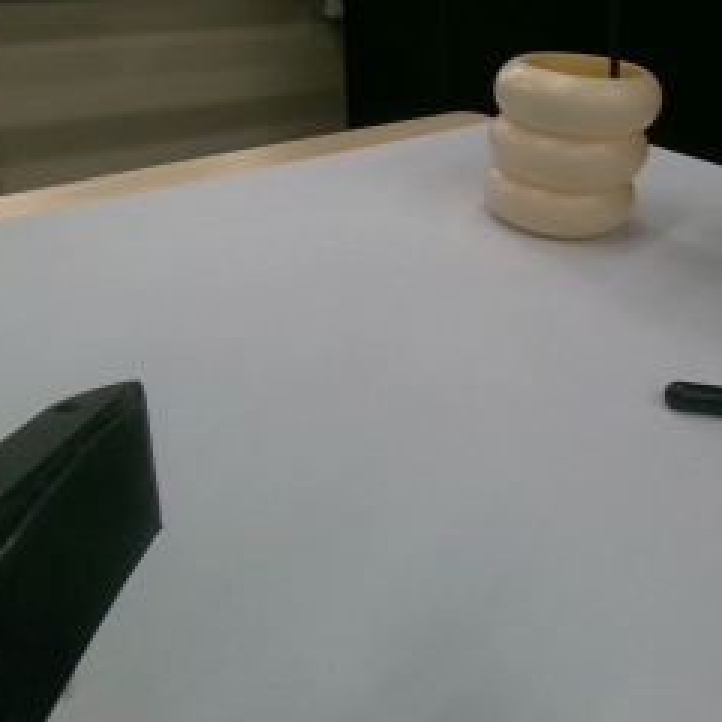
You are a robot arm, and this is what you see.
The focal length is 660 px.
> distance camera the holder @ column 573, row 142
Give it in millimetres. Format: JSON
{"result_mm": 390}
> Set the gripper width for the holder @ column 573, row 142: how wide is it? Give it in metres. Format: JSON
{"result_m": 0.10}
